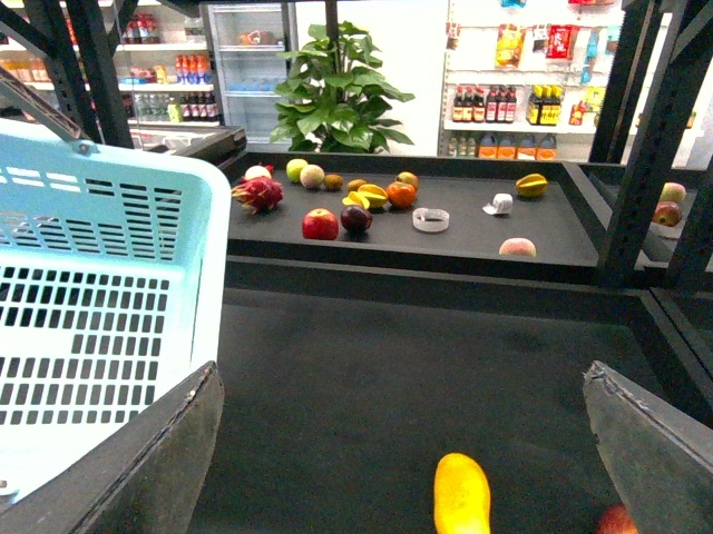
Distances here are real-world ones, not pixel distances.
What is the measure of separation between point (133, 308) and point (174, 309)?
0.044m

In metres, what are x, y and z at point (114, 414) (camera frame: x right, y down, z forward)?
(-0.246, 0.144, 0.446)

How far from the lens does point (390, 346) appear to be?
30.47 inches

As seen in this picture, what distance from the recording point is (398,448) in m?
0.595

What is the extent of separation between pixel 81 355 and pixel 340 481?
1.103ft

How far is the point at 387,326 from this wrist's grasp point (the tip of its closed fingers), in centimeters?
72.4

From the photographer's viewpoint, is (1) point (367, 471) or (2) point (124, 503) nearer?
(2) point (124, 503)

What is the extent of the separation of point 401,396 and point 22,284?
506 millimetres

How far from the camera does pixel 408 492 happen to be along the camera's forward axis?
541 millimetres

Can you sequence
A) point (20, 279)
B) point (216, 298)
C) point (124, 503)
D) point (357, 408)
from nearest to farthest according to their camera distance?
point (124, 503)
point (216, 298)
point (20, 279)
point (357, 408)

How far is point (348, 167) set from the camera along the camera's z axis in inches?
60.99

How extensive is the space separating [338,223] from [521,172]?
65.7 cm

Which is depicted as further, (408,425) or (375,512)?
(408,425)

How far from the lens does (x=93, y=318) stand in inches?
19.31

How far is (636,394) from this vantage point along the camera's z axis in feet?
0.273

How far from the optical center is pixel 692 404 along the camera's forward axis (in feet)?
1.979

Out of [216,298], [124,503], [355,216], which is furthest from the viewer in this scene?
[355,216]

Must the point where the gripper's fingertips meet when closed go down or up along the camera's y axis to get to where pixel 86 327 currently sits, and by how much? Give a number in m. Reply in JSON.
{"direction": "down", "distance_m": 0.038}

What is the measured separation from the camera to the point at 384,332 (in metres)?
0.806

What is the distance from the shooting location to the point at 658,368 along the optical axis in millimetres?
687

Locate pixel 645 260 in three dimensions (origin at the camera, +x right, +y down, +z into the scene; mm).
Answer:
(570, -22, 868)

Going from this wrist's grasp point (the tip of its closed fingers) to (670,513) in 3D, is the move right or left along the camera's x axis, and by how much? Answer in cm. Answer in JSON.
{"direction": "right", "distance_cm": 4.5}

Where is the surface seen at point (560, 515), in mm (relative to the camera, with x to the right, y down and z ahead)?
(237, 284, 511)

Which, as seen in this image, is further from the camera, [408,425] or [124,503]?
[408,425]

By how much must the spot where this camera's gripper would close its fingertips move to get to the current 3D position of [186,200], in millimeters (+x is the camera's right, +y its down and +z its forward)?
(-174, -92, 331)

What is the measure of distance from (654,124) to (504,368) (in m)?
0.446

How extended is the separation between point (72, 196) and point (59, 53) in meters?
0.586
